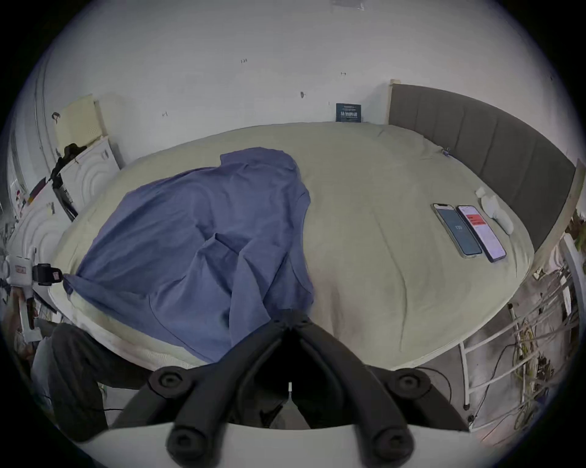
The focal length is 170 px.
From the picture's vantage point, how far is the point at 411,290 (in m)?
0.192

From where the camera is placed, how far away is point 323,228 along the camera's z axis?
27.2 cm

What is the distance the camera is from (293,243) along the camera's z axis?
250 millimetres

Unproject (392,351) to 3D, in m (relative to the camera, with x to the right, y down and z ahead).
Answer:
(0.116, 0.136, 0.150)

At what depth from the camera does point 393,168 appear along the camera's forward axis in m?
0.403

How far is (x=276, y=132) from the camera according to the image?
2.425 ft

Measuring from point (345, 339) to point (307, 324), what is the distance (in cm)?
11.7

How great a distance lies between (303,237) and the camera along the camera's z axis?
26.1 cm

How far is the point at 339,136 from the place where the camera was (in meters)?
0.629

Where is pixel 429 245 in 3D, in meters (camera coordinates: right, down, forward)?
(0.230, 0.018, 0.234)

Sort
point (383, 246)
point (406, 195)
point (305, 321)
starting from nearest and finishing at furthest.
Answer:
point (305, 321)
point (383, 246)
point (406, 195)

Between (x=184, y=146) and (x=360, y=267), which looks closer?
(x=360, y=267)

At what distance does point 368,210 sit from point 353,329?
0.208 meters

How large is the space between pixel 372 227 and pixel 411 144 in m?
0.585

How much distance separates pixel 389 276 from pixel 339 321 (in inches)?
3.71

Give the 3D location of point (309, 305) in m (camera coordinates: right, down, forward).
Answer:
(0.019, 0.083, 0.191)

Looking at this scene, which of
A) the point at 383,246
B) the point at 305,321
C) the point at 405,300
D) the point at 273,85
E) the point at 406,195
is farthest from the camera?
the point at 273,85

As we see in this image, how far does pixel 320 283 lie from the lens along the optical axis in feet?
0.694

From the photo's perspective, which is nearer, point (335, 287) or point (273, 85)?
point (335, 287)

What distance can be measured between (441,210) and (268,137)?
68.3 cm

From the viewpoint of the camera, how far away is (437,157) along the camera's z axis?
454 mm

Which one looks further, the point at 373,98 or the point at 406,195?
the point at 373,98

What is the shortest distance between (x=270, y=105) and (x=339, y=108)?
0.457 metres
